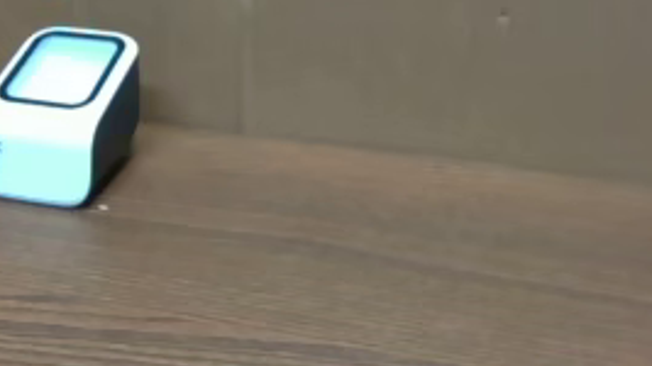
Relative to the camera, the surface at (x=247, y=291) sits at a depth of 17.7 inches.
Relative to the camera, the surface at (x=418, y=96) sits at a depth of 24.3 inches.
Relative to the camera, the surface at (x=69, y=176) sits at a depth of 20.0 inches.
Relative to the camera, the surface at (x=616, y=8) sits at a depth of 22.3 inches.
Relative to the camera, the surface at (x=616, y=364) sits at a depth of 16.5 inches.
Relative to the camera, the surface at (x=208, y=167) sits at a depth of 23.3 inches.
